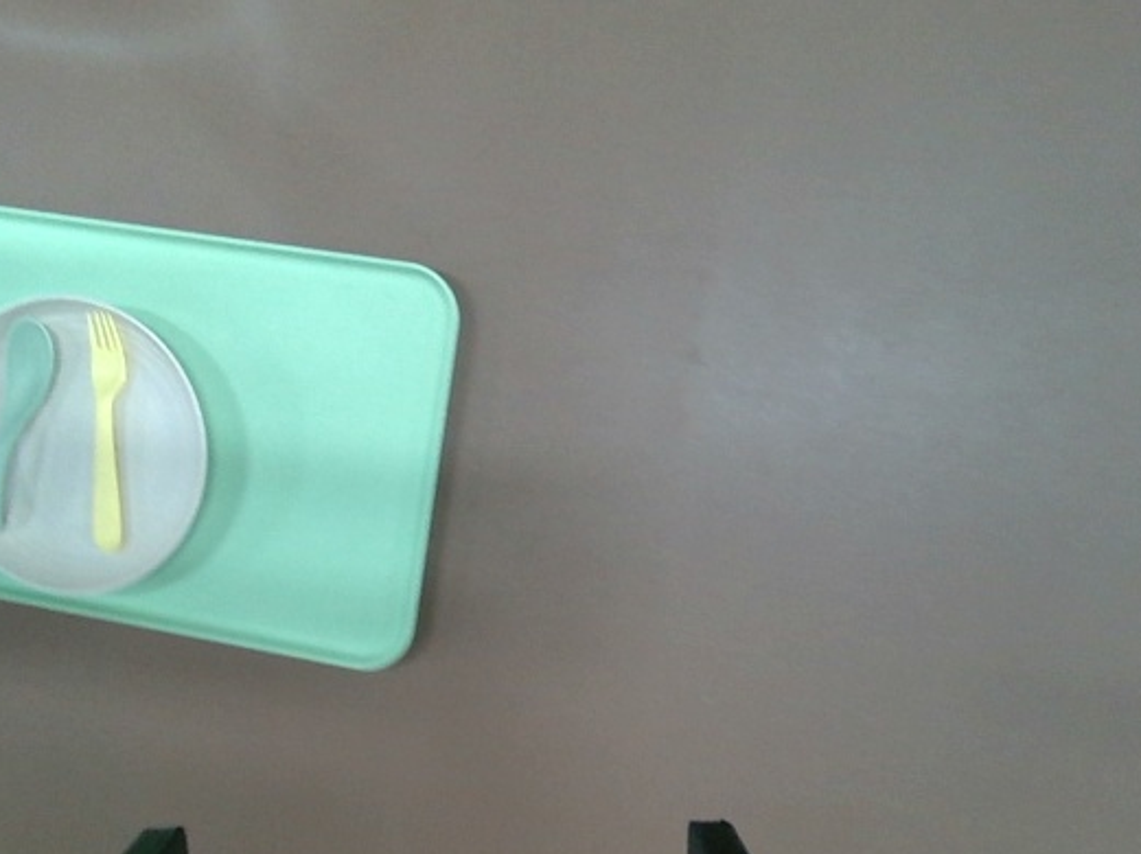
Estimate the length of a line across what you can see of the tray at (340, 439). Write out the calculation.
True span ≈ 26.9 cm
Opposite edges: (139, 625), (193, 235)
Span in the image = √((193 - 139)² + (625 - 235)²) = 394 px
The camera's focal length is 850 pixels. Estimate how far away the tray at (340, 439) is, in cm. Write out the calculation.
Distance = focal length × true span / span in the image = 850 × 26.9 / 394 = 58.0 cm
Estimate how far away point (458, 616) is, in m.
0.565
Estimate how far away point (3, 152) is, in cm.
56.7
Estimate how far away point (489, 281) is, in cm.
53.5
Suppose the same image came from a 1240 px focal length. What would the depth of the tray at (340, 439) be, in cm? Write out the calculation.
Distance = focal length × true span / span in the image = 1240 × 26.9 / 394 = 84.7 cm
